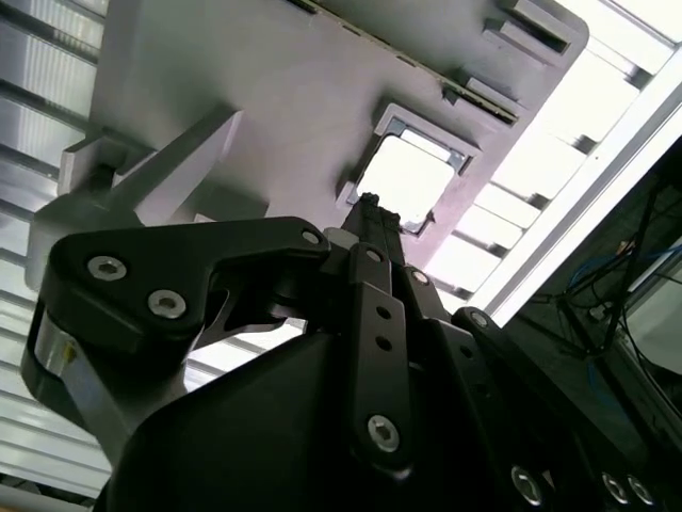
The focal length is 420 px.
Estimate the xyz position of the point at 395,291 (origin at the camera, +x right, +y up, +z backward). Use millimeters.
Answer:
(16, -11, -122)

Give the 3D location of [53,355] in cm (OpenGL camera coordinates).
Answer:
(-5.2, -1.8, -7.6)

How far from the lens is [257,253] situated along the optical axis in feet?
0.321

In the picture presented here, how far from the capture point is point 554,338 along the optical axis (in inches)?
40.73

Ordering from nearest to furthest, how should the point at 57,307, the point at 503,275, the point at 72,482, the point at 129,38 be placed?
the point at 57,307
the point at 129,38
the point at 503,275
the point at 72,482

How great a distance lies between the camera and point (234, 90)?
0.733 feet

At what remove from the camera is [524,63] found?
0.209m

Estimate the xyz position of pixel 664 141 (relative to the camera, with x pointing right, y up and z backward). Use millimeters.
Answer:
(182, 63, -233)

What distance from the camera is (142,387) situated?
0.068 meters

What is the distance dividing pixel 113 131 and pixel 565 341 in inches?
42.49

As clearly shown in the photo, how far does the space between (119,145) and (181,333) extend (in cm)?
20.4

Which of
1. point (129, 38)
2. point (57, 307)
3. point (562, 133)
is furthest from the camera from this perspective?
point (562, 133)

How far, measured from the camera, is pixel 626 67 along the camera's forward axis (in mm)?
215

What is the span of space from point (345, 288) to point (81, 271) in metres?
0.056

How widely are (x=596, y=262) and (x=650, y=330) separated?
0.236 m

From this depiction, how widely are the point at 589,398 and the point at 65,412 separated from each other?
1808mm

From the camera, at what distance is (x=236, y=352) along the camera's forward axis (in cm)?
33.3

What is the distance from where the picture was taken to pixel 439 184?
0.229 metres

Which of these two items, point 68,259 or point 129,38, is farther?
point 129,38

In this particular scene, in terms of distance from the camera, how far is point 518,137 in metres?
0.230

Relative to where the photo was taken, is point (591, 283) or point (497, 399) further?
point (591, 283)

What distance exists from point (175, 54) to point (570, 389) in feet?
5.540

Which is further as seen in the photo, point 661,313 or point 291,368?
point 661,313
